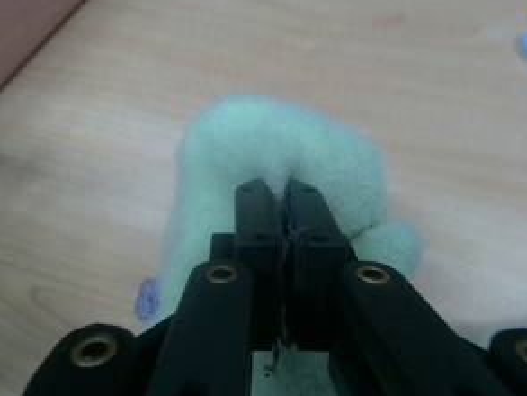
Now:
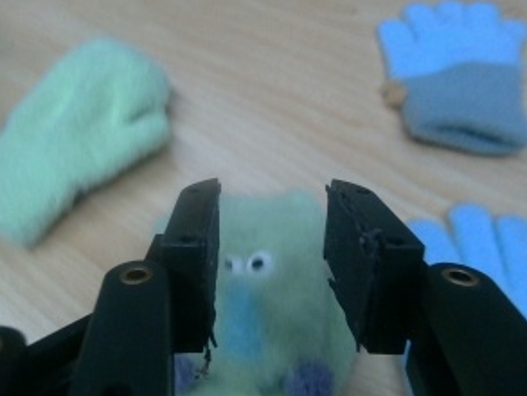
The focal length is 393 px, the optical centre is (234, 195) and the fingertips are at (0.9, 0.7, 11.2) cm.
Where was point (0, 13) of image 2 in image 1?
[61, 129]
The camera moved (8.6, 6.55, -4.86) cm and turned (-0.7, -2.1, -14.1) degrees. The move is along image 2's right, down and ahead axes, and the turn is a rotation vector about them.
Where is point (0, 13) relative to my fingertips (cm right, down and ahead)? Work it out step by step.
Same point in image 1: (61, 129)
Lens distortion: small
Corrected for the turn = (61, 129) rotated by (0.7, 2.1, 14.1) degrees = (99, 87)
Disparity in x = 99 - 0 = 99 px
Pixels from centre = 99 - 234 = -135 px
Depth = (focal length * move right - pixels from centre * move ahead) / disparity = (393 * 8.6 - (-135) * (-4.86)) / 99 = (3379.8 - 656.1) / 99 = 2723.7 / 99 = 27.5 cm
Right of the camera: about -16.6 cm
Down from the camera: about -12.9 cm
Offset = (right, down, depth) - fingertips = (-16.6, -12.9, 27.5) - (0.9, 0.7, 11.2) = (-17.5, -13.6, 16.3) cm
Between the fingers? no
